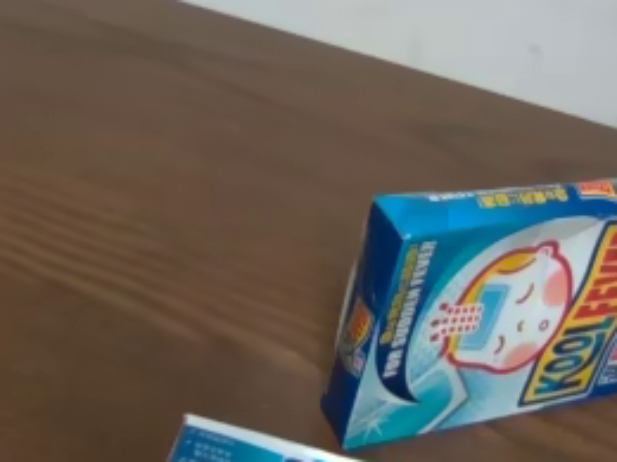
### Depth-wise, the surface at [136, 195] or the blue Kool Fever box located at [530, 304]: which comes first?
The blue Kool Fever box located at [530, 304] is closer.

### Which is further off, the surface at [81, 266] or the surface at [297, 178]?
The surface at [297, 178] is the more distant one.

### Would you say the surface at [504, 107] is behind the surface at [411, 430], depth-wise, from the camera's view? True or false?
true

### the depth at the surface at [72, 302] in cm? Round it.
Looks like 34 centimeters.

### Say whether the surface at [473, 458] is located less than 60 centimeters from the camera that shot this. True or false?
true

